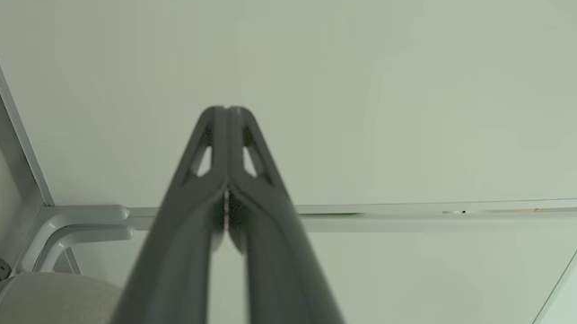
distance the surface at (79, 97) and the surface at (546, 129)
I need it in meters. Somewhere around 0.812 m.
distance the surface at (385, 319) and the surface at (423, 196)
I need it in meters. Somewhere around 0.444 m.
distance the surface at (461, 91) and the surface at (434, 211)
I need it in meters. Somewhere around 0.305 m.
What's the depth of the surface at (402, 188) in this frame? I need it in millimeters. 923 mm.
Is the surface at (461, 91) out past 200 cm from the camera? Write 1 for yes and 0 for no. 0
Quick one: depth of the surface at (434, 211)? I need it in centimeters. I'd estimate 97.5 cm.
